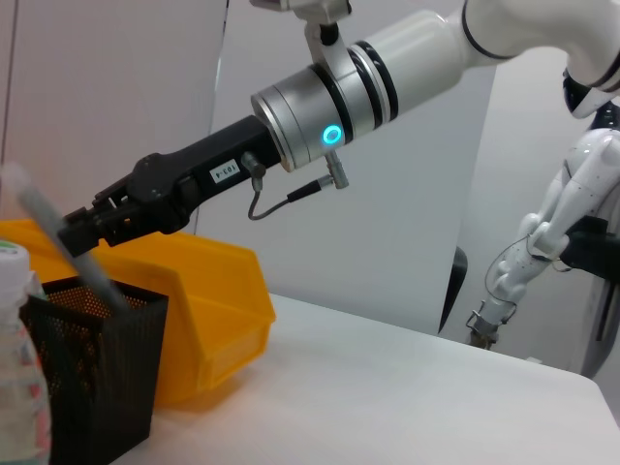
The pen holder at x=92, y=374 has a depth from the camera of 36.5 cm.
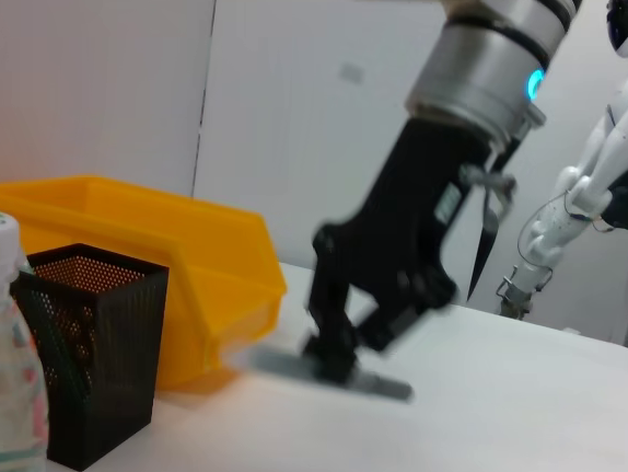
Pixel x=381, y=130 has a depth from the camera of 87.3 cm.
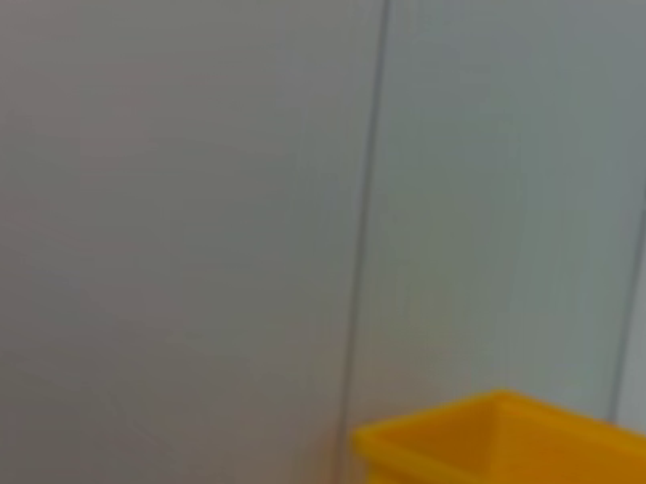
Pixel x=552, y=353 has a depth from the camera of 72.6 cm.
